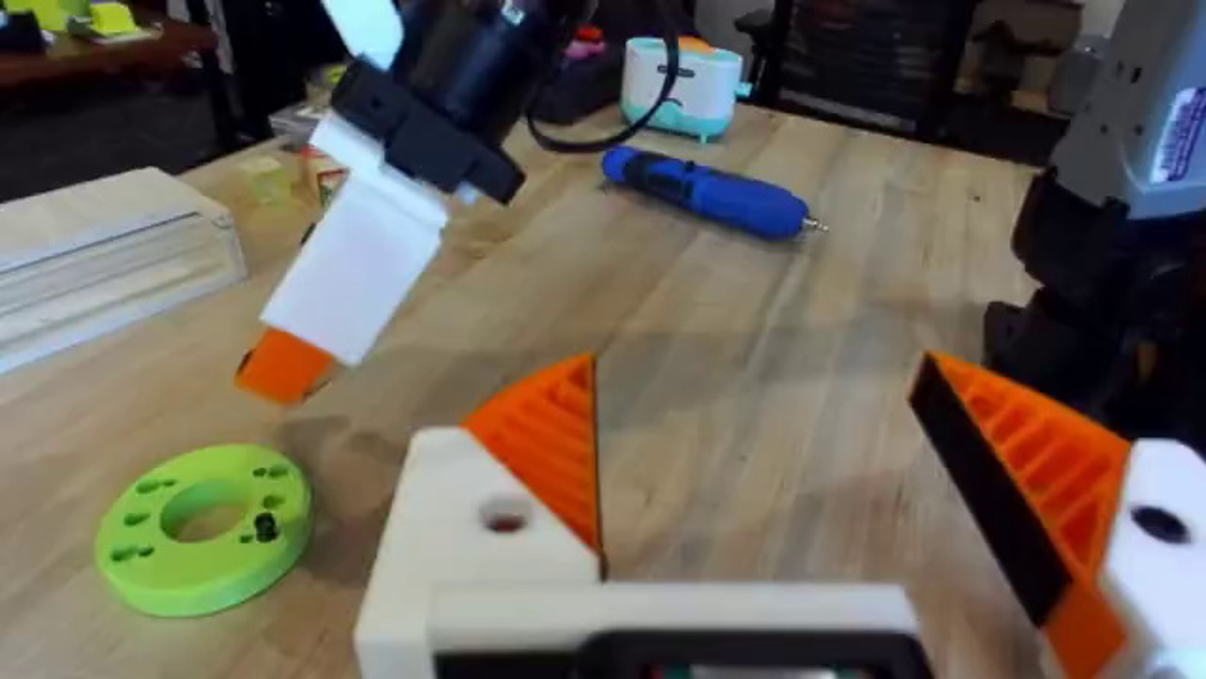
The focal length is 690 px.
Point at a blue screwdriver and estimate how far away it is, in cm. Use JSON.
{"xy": [747, 204], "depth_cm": 60.7}
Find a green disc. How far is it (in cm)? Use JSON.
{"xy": [178, 574], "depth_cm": 29.1}
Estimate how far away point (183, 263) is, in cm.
48.3
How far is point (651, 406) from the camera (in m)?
0.429
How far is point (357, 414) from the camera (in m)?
0.402
